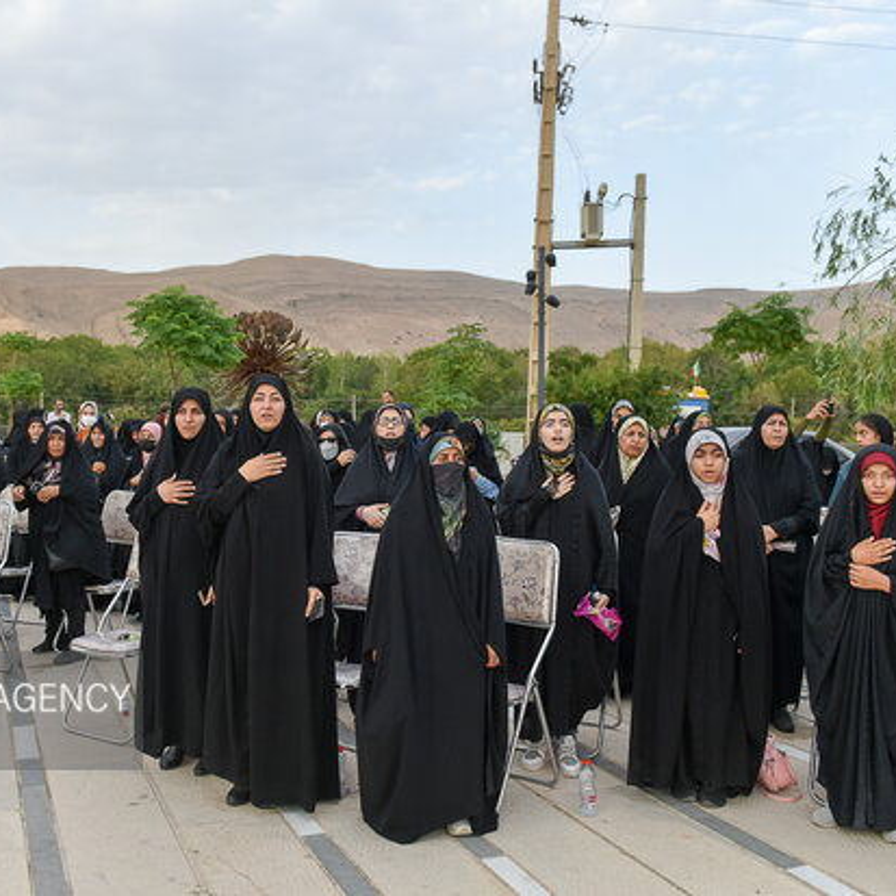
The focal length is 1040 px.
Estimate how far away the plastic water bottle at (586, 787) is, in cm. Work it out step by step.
Edges: (587, 758), (589, 817)
Actual size: about 25.9 cm
Size in the image = sqrt((589 - 587)^2 + (817 - 758)^2) = 59 px
Distance from the camera = focal length * actual size / size in the image = 1040 * 25.9 / 59 = 456.5 cm
